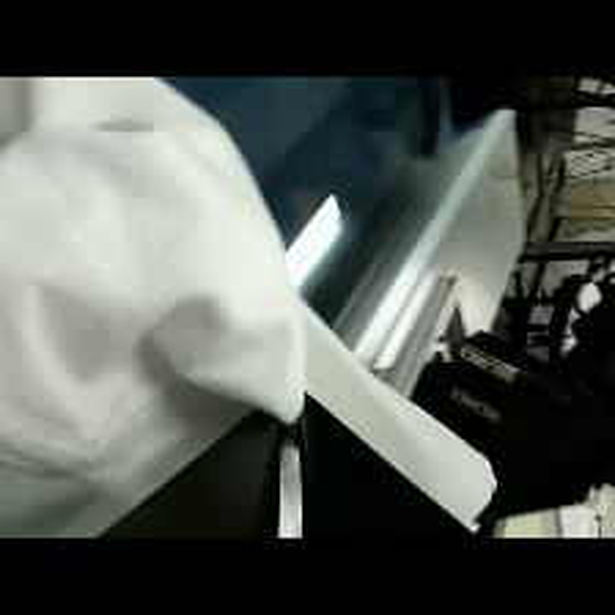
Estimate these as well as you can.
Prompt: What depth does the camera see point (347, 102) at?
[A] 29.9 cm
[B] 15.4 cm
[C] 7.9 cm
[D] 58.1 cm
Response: [D] 58.1 cm

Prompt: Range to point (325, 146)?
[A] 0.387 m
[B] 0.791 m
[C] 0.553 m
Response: [C] 0.553 m

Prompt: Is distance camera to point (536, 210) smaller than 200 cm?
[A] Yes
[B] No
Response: [B] No

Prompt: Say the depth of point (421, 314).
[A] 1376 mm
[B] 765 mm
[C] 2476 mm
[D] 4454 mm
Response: [B] 765 mm

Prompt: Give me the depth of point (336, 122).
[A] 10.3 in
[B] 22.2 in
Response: [B] 22.2 in

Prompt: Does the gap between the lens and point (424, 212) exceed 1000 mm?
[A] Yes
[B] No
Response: [B] No

